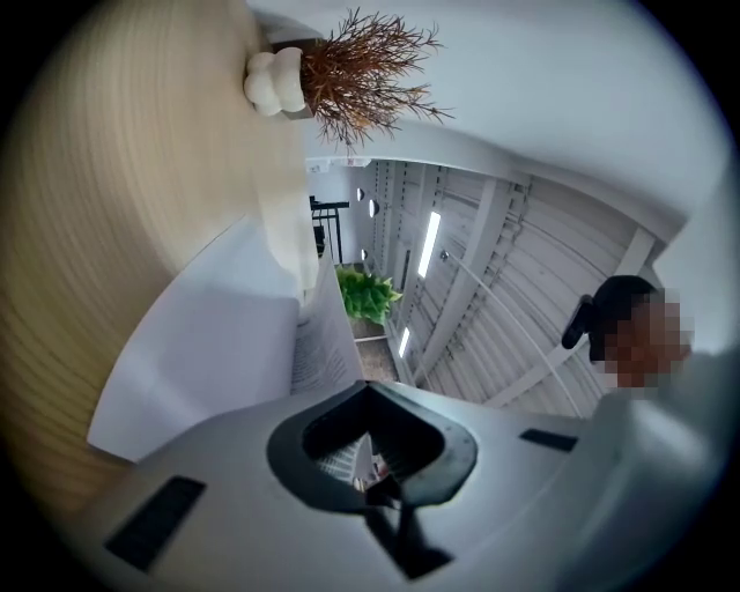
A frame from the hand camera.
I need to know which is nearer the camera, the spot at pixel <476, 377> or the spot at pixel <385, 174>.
That's the spot at pixel <476, 377>.
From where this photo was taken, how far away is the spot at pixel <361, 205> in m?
4.79 m.
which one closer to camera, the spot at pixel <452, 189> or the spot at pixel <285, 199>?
The closer one is the spot at pixel <285, 199>.
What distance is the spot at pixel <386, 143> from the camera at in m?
It's 1.01 m away.
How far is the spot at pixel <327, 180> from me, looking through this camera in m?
Depth: 4.46 m.
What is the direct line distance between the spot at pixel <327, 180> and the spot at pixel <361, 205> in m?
Somewhere around 1.22 m.
